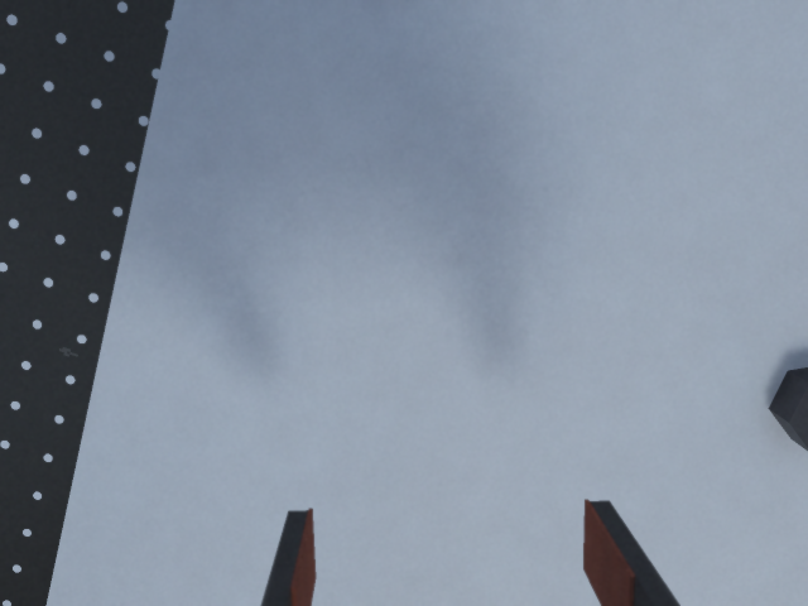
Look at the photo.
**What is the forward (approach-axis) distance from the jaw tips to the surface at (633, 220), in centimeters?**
I'd say 4.7 cm.

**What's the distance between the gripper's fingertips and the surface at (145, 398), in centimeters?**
8.9 cm away.

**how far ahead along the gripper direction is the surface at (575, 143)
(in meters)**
About 0.047 m.

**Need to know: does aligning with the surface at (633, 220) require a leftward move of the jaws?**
no

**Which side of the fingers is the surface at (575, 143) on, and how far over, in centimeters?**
For the surface at (575, 143): 3.3 cm right.

